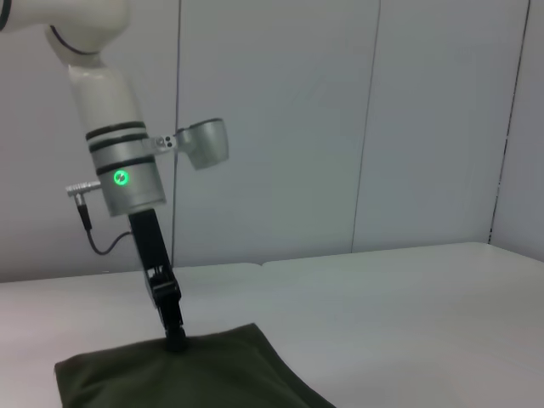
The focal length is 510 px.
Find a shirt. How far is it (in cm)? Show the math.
Position in the image: (187, 374)
Edge pixels: (55, 365), (286, 365)
Size in pixels = 286 - 55 = 231 px
Actual size ~ 24.5 cm
Depth = focal length * actual size / size in pixels = 510 * 24.5 / 231 = 54.1 cm
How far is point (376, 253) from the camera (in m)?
1.08
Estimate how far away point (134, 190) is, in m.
0.49
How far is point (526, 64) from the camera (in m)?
1.14
